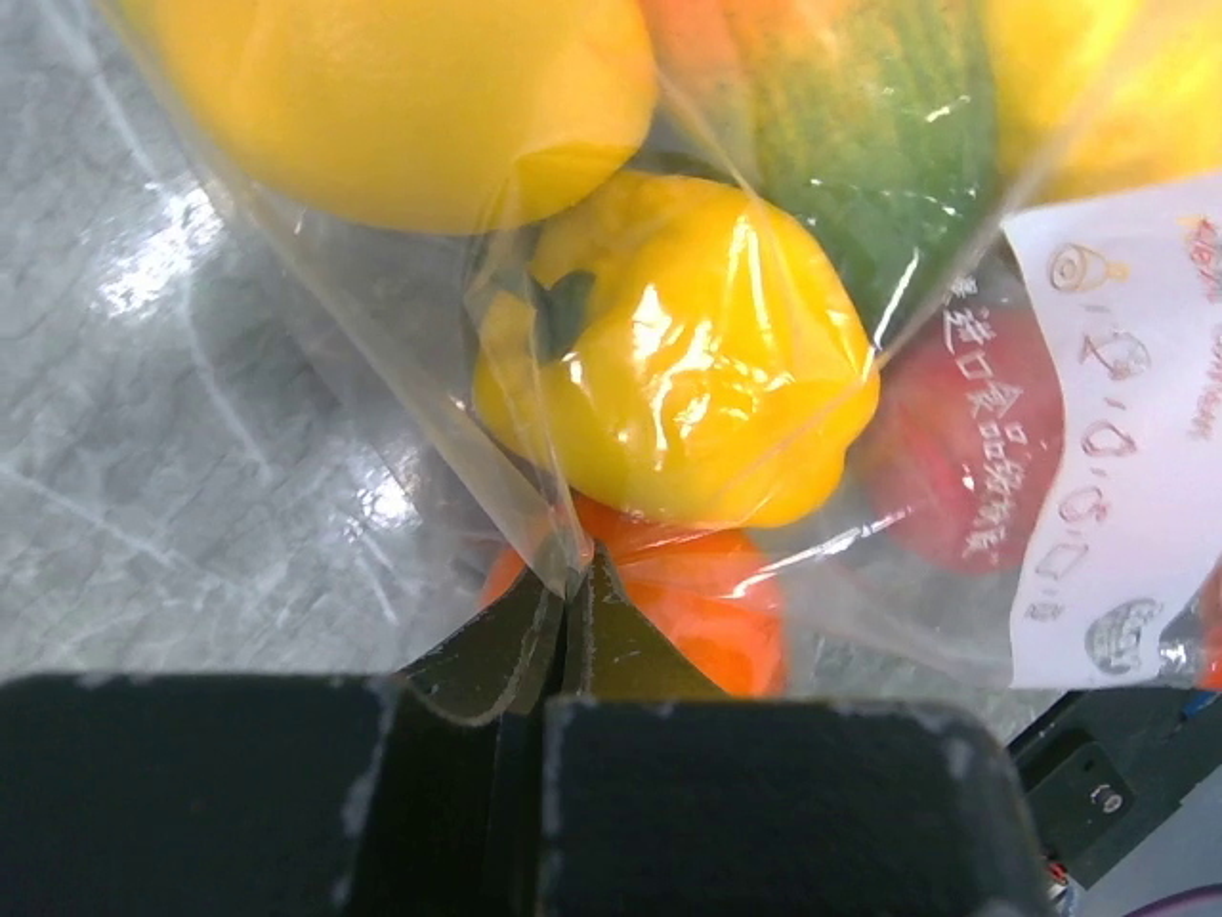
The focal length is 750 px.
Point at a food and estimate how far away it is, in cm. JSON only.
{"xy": [680, 358], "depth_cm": 13.6}
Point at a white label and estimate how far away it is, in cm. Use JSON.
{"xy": [1121, 272], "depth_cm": 14.4}
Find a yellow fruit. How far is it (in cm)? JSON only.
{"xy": [1156, 132], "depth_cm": 16.0}
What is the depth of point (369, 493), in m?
0.197
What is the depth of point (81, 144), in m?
0.151
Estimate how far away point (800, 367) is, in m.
0.143
